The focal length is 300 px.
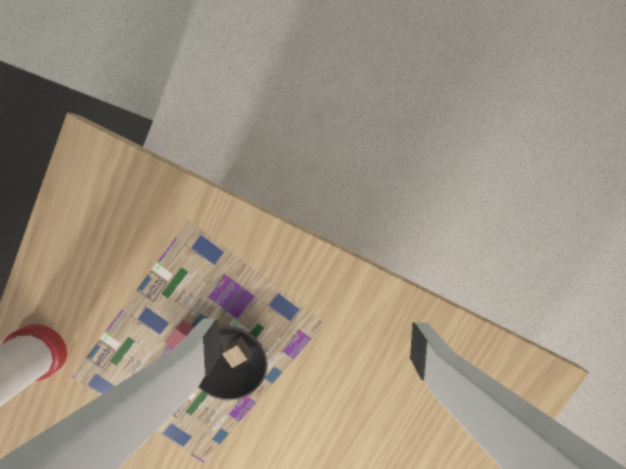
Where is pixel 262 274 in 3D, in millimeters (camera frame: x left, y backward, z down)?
(80, -477, 63)

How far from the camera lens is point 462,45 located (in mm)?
1018

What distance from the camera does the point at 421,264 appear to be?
3.765 feet

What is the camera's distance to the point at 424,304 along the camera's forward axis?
48.7cm

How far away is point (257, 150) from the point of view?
1.072 m

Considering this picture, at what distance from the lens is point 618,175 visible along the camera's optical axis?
109.6 centimetres

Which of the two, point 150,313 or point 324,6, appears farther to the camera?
point 324,6

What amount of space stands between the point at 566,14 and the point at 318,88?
85.7 cm

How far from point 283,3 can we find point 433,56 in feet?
1.744

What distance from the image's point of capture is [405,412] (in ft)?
1.708

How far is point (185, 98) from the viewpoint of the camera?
104.0cm

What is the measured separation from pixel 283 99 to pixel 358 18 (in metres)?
0.359

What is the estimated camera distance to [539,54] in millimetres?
1025

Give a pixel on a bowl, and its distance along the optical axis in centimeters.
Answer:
(240, 375), 49.6 centimeters

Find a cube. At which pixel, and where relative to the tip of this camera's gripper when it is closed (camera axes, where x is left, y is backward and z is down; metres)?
(179, 334), offset (0.205, -0.303, 0.097)

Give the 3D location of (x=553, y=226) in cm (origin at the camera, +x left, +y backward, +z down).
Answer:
(-89.6, -112.6, -3.0)

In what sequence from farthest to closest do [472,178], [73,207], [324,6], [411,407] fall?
1. [472,178]
2. [324,6]
3. [411,407]
4. [73,207]

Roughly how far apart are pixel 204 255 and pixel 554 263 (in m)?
1.285

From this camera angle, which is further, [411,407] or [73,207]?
[411,407]
